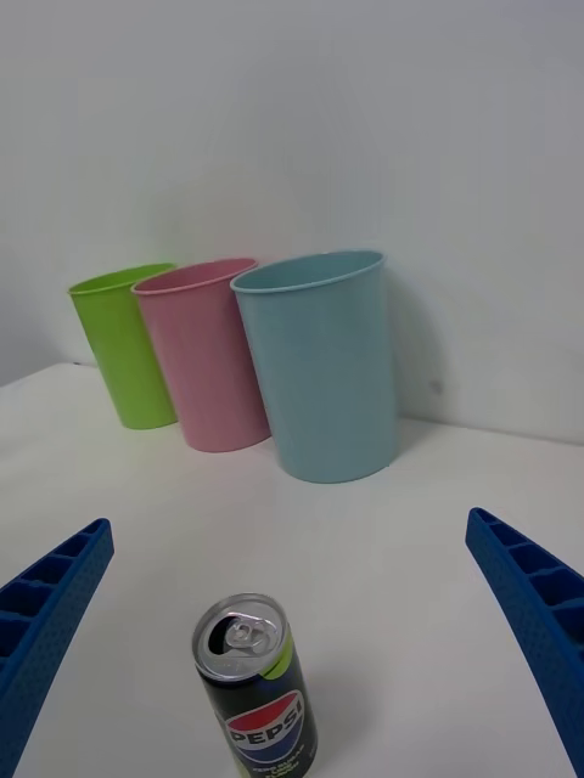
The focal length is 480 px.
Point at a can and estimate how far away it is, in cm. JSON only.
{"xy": [253, 687], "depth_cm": 23.2}
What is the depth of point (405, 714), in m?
0.29
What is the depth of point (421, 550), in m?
0.41
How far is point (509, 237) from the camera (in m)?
0.46
